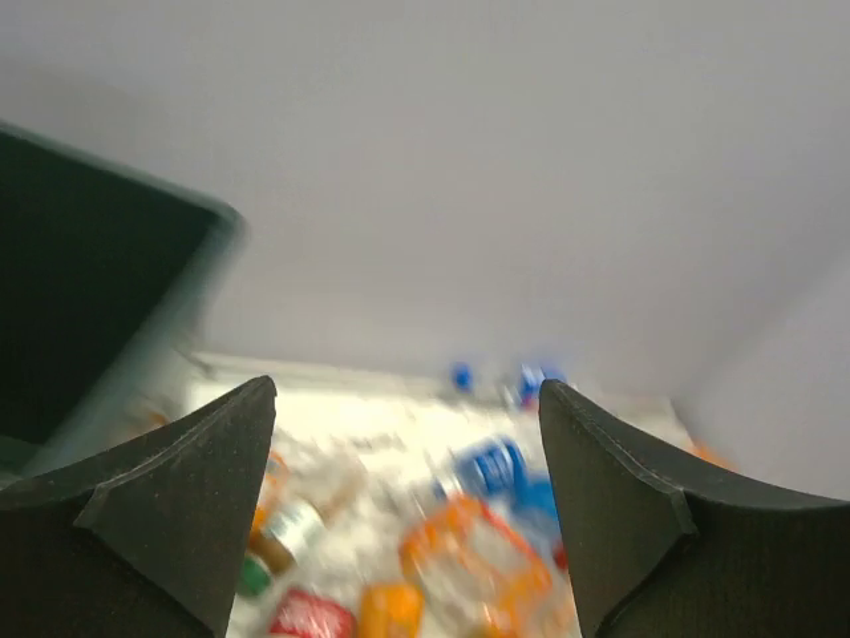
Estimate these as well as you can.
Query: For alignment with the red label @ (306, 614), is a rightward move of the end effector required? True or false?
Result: False.
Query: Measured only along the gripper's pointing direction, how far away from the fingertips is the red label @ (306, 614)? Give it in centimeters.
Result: Approximately 1.4 centimeters.
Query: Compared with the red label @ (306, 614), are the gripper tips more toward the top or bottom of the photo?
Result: Top.
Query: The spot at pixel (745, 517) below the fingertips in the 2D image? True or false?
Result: True.
